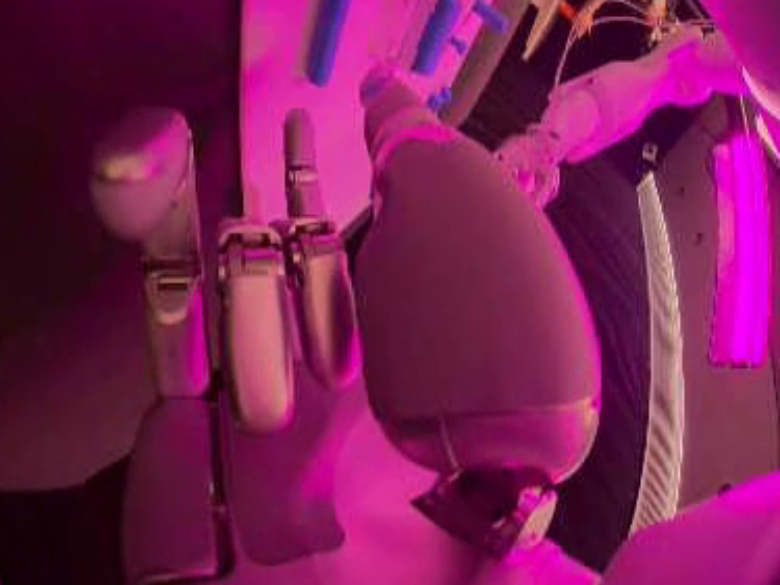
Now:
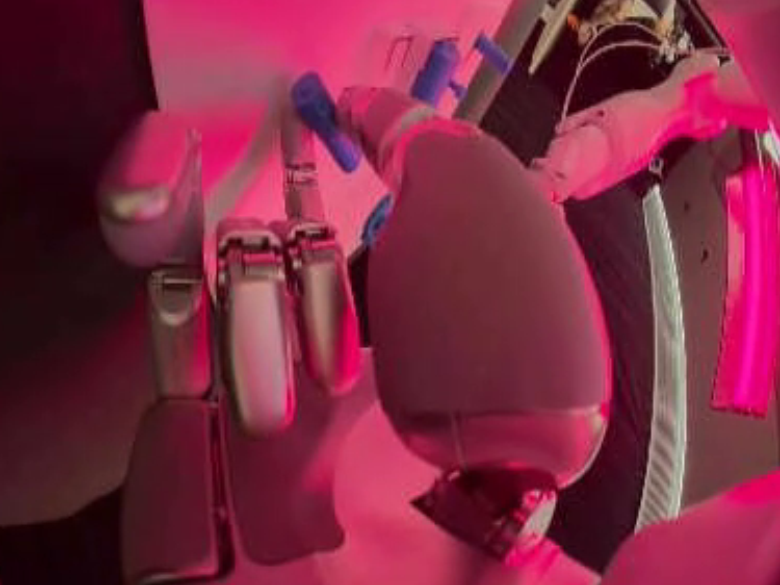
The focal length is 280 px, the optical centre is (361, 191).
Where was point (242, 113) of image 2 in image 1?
[294, 21]
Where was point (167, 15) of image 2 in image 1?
out of view
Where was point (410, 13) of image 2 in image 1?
out of view
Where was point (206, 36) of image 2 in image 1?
out of view
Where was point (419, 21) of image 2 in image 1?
out of view
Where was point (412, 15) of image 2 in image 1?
out of view
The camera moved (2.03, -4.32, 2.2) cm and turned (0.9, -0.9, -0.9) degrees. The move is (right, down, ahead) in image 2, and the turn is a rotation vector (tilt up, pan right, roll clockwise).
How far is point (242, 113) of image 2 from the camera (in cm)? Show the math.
In image 1: (294, 21)
Lens distortion: too large to triangulate
Estimated depth: about 11.5 cm
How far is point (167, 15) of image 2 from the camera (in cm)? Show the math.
In image 1: out of view, so can't triangulate
Estimated depth: about 6.7 cm
